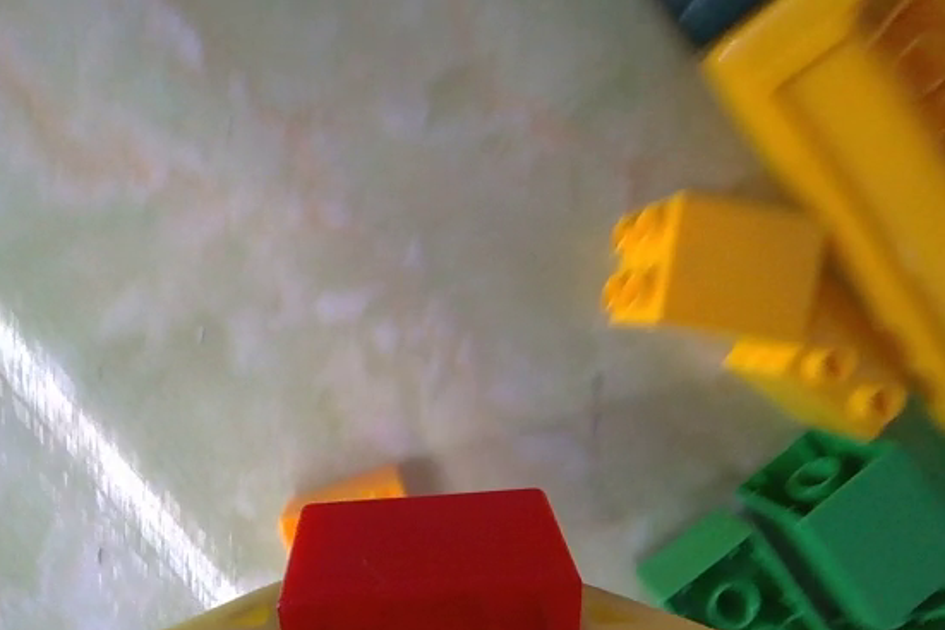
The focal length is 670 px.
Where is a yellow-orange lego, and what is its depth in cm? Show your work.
Location: (709, 263)
Endpoints: (615, 254), (818, 274)
Span in pixels = √((818 − 615)² + (274 − 254)²) = 204 px
Actual span ≈ 5.0 cm
Distance = focal length × actual span / span in pixels = 670 × 5.0 / 204 = 16.4 cm
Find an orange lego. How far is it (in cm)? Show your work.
Location: (837, 378)
Endpoints: (783, 406), (879, 336)
Span in pixels = √((879 − 783)² + (406 − 336)²) = 119 px
Actual span ≈ 3.0 cm
Distance = focal length × actual span / span in pixels = 670 × 3.0 / 119 = 16.9 cm
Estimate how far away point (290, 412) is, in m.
0.185
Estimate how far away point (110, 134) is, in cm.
17.6
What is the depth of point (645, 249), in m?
0.171
